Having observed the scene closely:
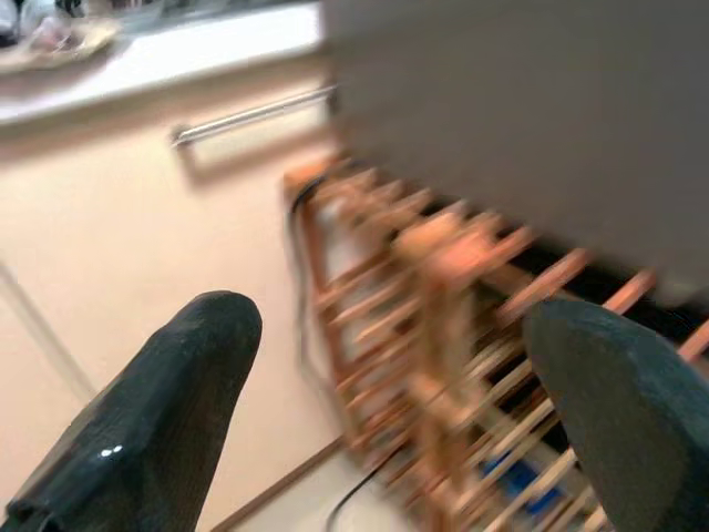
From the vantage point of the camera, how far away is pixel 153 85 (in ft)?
1.382

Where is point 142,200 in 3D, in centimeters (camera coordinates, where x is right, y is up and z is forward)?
(-21.9, 7.1, 46.6)

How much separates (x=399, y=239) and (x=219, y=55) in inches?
9.93

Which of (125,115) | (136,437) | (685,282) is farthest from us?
(125,115)

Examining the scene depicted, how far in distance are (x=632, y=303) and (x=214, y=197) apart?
41.2 cm

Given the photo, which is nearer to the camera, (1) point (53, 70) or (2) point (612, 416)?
(2) point (612, 416)

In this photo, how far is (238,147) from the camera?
0.497 meters

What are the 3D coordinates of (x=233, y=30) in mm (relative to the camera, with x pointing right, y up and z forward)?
(-118, 230, 437)

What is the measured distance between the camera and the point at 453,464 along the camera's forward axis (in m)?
0.539

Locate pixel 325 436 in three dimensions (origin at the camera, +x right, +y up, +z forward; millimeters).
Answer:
(-55, -298, 813)

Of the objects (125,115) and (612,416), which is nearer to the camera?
(612,416)

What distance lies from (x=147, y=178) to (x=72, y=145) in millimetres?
71

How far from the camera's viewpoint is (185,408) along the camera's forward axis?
0.066m

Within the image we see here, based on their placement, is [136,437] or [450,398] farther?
[450,398]

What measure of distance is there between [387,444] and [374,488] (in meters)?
0.096

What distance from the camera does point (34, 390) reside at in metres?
0.486

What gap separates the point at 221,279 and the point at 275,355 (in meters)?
0.163

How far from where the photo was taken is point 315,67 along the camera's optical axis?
1.671 feet

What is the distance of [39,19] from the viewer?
0.381m

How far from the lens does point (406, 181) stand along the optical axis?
480mm

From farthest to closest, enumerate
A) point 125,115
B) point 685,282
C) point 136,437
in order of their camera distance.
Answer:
point 125,115, point 685,282, point 136,437

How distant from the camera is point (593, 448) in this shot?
80mm

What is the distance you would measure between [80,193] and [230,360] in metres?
0.432
